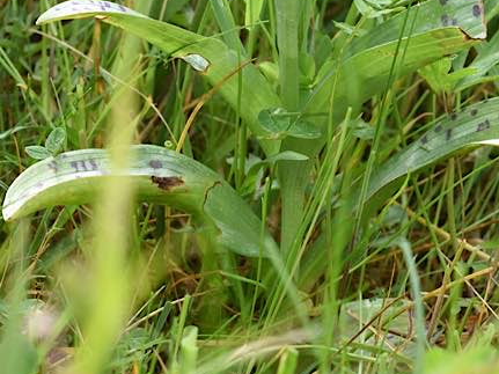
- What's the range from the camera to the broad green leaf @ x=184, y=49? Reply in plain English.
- That's 46.9 cm.
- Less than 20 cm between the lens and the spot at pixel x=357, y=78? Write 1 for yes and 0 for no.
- 0
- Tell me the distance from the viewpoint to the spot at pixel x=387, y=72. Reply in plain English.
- 47.5 cm.
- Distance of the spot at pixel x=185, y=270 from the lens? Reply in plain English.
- I'd estimate 49.8 cm.
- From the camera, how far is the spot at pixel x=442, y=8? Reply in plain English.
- About 47.2 cm.
